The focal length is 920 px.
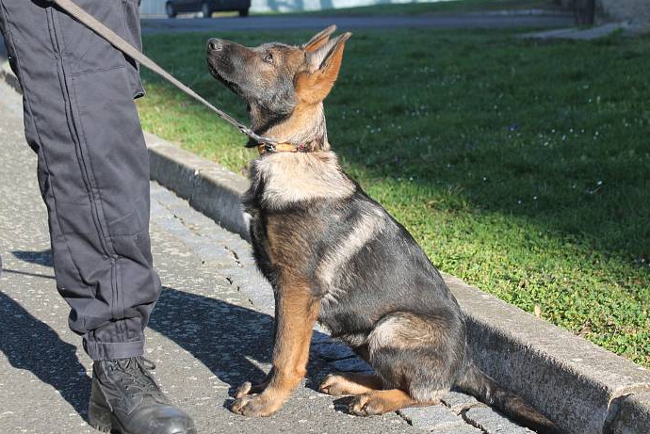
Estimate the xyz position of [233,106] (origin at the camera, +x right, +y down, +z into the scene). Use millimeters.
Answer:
(-876, -1051, 8749)

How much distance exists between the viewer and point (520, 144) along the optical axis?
6.46m

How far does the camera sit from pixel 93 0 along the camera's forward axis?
289cm

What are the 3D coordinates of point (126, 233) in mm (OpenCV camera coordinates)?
(-636, 51, 2947)

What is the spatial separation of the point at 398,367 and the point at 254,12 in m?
38.0

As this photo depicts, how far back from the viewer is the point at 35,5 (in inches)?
110

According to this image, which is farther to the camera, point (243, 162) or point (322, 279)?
point (243, 162)

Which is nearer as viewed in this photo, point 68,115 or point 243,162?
point 68,115

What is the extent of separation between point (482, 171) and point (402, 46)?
261 inches

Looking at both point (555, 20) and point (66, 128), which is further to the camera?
point (555, 20)

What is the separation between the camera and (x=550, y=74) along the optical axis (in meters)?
8.60

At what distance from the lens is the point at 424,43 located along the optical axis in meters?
12.5

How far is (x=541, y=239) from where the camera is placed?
468 centimetres

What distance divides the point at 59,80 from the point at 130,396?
3.41 feet

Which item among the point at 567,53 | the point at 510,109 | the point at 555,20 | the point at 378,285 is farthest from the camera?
the point at 555,20

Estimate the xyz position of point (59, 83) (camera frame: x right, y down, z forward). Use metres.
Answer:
(-0.82, -0.41, 2.83)

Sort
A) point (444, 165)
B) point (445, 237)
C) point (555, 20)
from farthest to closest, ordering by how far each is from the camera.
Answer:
1. point (555, 20)
2. point (444, 165)
3. point (445, 237)

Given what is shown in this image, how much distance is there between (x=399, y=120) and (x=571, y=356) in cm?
473

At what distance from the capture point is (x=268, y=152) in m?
3.54

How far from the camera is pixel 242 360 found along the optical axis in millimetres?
3817

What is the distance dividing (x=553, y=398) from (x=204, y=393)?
129 cm

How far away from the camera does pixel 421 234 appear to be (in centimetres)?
490

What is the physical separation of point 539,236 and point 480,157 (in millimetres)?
1631
